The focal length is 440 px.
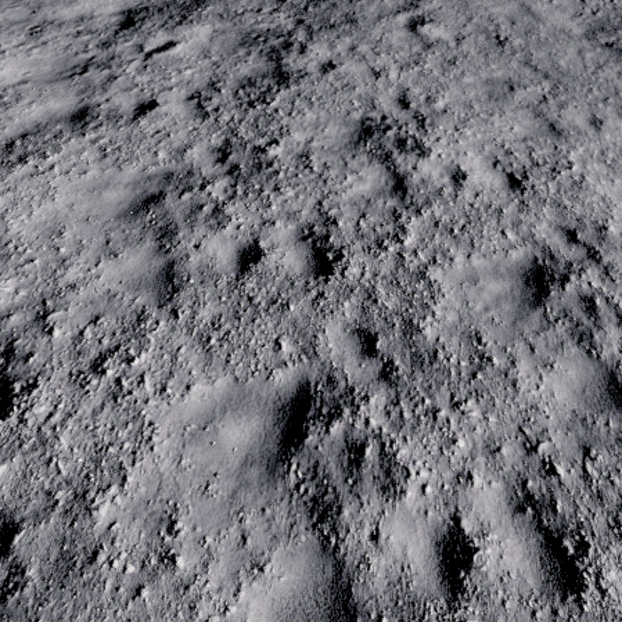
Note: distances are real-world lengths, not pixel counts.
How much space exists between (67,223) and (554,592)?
7.02m

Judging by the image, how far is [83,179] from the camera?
660 centimetres

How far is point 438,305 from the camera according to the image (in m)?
6.09

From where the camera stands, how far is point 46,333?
5.13 m

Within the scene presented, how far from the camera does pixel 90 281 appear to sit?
5595mm

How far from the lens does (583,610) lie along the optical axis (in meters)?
4.38

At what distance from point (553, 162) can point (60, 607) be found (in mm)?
9557

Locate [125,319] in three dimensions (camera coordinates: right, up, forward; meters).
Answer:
(-2.28, -0.08, 5.37)

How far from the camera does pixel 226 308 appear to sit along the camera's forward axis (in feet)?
18.5

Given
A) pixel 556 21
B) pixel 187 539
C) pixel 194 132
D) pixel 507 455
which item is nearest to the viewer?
pixel 187 539

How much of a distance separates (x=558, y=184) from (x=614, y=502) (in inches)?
210

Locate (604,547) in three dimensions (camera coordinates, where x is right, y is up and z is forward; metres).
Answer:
(2.83, -2.26, 4.69)

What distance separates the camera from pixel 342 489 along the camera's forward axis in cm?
465

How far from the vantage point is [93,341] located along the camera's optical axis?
203 inches

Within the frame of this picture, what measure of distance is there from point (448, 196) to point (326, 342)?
365cm

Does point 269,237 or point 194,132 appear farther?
point 194,132

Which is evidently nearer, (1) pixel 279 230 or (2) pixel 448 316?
(2) pixel 448 316

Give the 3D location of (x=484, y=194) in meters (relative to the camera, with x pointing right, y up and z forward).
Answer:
(2.94, 2.02, 7.54)

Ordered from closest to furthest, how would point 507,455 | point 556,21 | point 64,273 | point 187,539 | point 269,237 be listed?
point 187,539 → point 507,455 → point 64,273 → point 269,237 → point 556,21

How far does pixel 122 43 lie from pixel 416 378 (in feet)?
30.4

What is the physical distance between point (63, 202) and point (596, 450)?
757cm

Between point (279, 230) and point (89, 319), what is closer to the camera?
point (89, 319)

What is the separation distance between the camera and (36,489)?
4.27m
